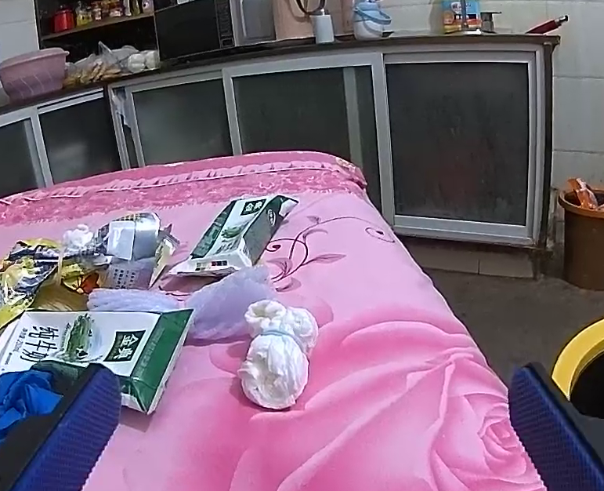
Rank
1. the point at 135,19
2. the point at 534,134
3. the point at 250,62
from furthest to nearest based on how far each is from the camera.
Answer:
the point at 135,19 → the point at 250,62 → the point at 534,134

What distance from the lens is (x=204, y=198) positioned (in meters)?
0.70

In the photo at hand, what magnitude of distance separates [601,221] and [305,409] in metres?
1.27

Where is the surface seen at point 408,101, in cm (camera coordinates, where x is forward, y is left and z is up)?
(137.8, -31.9, 43.1)

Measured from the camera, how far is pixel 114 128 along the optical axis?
202.5cm

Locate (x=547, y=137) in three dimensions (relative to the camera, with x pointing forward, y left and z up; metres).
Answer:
(1.200, -0.684, 0.298)

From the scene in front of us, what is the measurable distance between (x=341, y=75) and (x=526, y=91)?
0.57 m

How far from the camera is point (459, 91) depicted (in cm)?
129.0

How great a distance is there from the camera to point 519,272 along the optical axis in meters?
1.41

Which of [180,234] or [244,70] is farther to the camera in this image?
[244,70]

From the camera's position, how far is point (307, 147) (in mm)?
1612

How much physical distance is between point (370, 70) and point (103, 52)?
4.653ft

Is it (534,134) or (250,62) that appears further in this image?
(250,62)

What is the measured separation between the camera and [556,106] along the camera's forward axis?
1.62 m

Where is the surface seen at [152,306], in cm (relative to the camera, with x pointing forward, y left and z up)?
(35.1, 11.3, -4.6)

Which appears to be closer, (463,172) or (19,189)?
(463,172)

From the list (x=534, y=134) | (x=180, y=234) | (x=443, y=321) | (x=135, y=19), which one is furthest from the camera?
(x=135, y=19)

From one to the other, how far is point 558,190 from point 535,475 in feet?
4.48

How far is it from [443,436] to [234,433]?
0.12 m

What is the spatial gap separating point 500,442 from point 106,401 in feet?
0.68

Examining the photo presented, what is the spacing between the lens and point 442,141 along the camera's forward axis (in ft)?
4.54

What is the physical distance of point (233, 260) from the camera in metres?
0.43

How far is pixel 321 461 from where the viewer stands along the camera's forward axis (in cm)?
22.9
